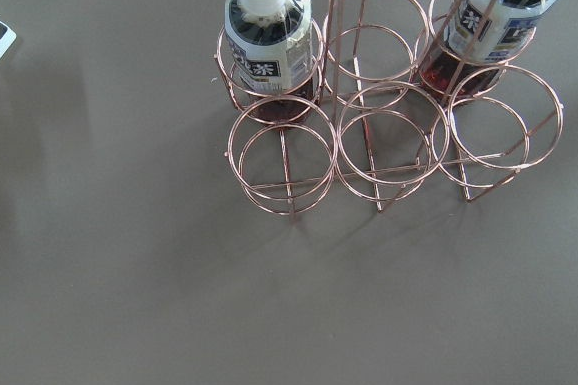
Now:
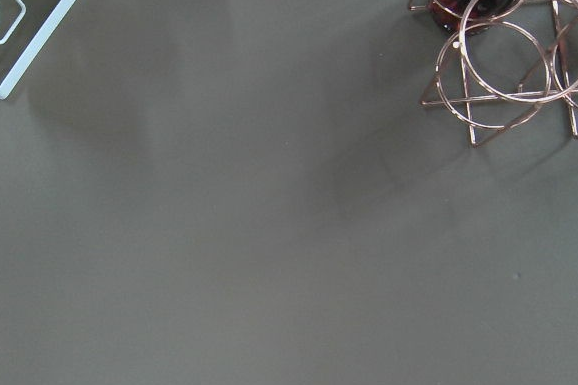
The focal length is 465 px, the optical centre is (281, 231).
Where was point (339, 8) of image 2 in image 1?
[180, 109]
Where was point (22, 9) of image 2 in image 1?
out of view
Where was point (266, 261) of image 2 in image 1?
[116, 331]
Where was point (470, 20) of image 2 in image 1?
[268, 123]
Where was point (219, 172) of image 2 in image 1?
[76, 254]
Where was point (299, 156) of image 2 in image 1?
[145, 237]
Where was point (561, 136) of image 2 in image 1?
[368, 211]
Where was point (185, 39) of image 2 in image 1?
[50, 140]
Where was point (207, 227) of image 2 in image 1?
[65, 303]
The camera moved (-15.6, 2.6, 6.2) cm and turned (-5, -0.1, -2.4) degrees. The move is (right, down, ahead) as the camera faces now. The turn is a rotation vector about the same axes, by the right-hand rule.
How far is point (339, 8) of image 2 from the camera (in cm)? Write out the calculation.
Match in image 1: (180, 109)
Lens distortion: small
Without the rotation = (180, 109) rotated by (5, 0.1, 2.4) degrees = (184, 60)
Disparity in x = 184 − 339 = -155 px
Pixels from centre = 184 − 281 = -97 px
Depth = (focal length × move right − pixels from centre × move ahead) ÷ disparity = (465 × (-15.6) − (-97) × 6.2) ÷ (-155) = (-7254 − (-601.4)) ÷ (-155) = -6652.6 ÷ (-155) = 42.9 cm
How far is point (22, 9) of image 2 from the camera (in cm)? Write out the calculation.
Match in image 1: out of view, so can't triangulate
Depth by eye ≈ 43.7 cm
